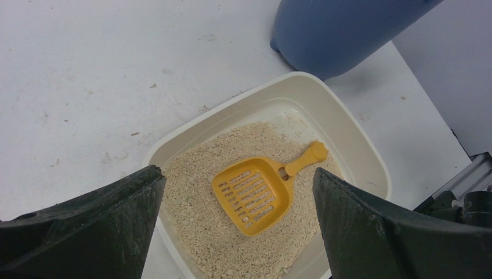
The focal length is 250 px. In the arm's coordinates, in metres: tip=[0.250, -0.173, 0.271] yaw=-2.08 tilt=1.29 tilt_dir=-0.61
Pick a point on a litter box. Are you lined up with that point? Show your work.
Litter box: at (294, 103)
Spot straight below the gripper: (187, 213)
Offset right in the image ~ 0.187 m
Offset up in the image ~ 0.218 m
Image right, in the arm's axes = (cos(yaw), sin(yaw)) = (cos(-2.08), sin(-2.08)) = (-0.487, -0.873)
Image up, in the arm's axes = (-sin(yaw), cos(yaw)) = (0.873, -0.487)
Move = offset right * image right + offset up * image up = 0.187 * (-0.487, -0.873) + 0.218 * (0.873, -0.487) = (0.099, -0.269) m
New position = tip + move = (0.250, -0.173) + (0.099, -0.269) = (0.349, -0.442) m
Length of the move = sqrt(0.099**2 + (-0.269)**2) = 0.287 m
Lined up (within 0.02 m)? 0.287 >= 0.02, so no
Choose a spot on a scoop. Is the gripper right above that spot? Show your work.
Scoop: at (252, 186)
Spot straight below the gripper: (187, 213)
Offset right in the image ~ 0.095 m
Offset up in the image ~ 0.045 m
Image right, in the arm's axes = (cos(yaw), sin(yaw)) = (cos(-2.08), sin(-2.08)) = (-0.487, -0.873)
Image up, in the arm's axes = (-sin(yaw), cos(yaw)) = (0.873, -0.487)
Move = offset right * image right + offset up * image up = 0.095 * (-0.487, -0.873) + 0.045 * (0.873, -0.487) = (-0.007, -0.105) m
New position = tip + move = (0.250, -0.173) + (-0.007, -0.105) = (0.243, -0.278) m
Length of the move = sqrt((-0.007)**2 + (-0.105)**2) = 0.105 m
Lined up (within 0.02 m)? 0.105 >= 0.02, so no
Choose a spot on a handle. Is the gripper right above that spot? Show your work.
Handle: at (315, 155)
Spot straight below the gripper: (187, 213)
Offset right in the image ~ 0.218 m
Offset up in the image ~ 0.110 m
Image right, in the arm's axes = (cos(yaw), sin(yaw)) = (cos(-2.08), sin(-2.08)) = (-0.487, -0.873)
Image up, in the arm's axes = (-sin(yaw), cos(yaw)) = (0.873, -0.487)
Move = offset right * image right + offset up * image up = 0.218 * (-0.487, -0.873) + 0.110 * (0.873, -0.487) = (-0.010, -0.244) m
New position = tip + move = (0.250, -0.173) + (-0.010, -0.244) = (0.240, -0.417) m
Length of the move = sqrt((-0.010)**2 + (-0.244)**2) = 0.244 m
Lined up (within 0.02 m)? 0.244 >= 0.02, so no
